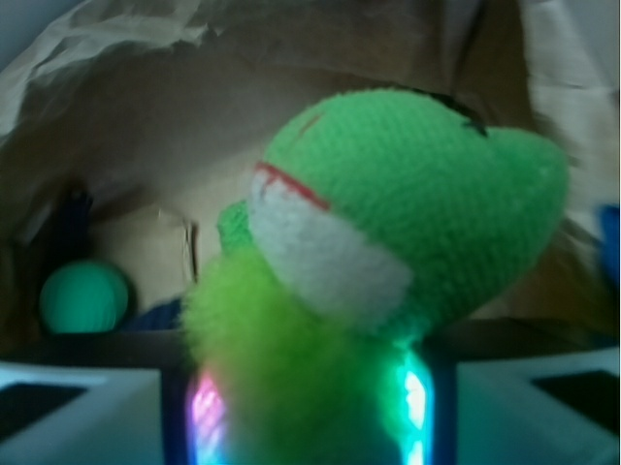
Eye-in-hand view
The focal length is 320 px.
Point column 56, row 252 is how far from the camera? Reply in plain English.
Point column 56, row 252 is at a depth of 16.3cm.

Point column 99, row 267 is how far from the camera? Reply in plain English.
Point column 99, row 267 is at a depth of 16.0cm.

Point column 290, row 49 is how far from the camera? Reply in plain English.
Point column 290, row 49 is at a depth of 13.4cm.

